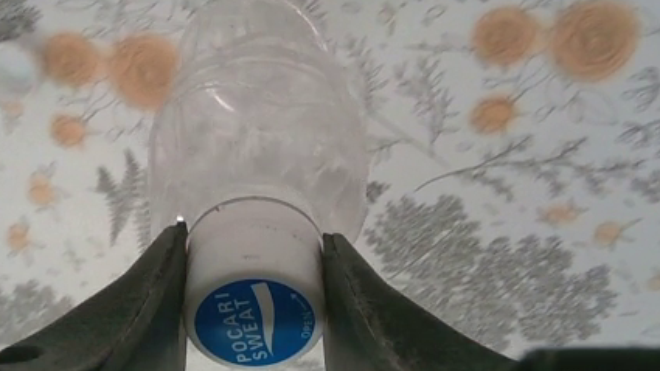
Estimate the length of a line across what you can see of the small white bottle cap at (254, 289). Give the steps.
True span ≈ 3.7 cm
Endpoints: (254, 197), (254, 367)
Apparent span = 367 - 197 = 170 px
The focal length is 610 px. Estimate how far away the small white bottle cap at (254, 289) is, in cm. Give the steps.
Depth = focal length * true span / apparent span = 610 * 3.7 / 170 = 13.3 cm
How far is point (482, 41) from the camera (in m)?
0.290
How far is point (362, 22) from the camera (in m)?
0.292
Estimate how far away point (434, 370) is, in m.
0.066
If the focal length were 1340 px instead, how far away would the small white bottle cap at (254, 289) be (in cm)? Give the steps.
Depth = focal length * true span / apparent span = 1340 * 3.7 / 170 = 29.2 cm
